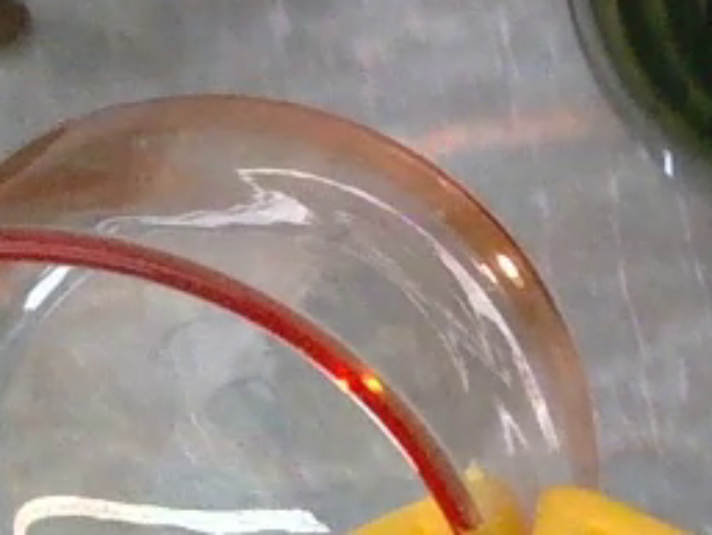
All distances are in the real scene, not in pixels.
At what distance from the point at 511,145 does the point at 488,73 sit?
0.80 inches

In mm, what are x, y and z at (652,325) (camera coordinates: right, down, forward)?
(74, 15, 266)

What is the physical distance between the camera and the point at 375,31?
0.29 metres

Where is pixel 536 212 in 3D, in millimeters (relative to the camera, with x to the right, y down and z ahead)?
(46, -14, 276)

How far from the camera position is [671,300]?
265 mm

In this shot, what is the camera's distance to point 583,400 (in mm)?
271

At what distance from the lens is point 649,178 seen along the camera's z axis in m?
0.27

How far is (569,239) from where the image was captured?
0.897 ft

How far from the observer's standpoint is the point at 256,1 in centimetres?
30.3

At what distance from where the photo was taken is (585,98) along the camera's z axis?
10.73 inches

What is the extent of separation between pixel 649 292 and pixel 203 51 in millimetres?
140

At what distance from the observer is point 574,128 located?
0.897 ft

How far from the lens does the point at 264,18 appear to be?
0.30 m

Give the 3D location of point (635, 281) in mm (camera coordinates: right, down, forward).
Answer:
(70, 4, 268)
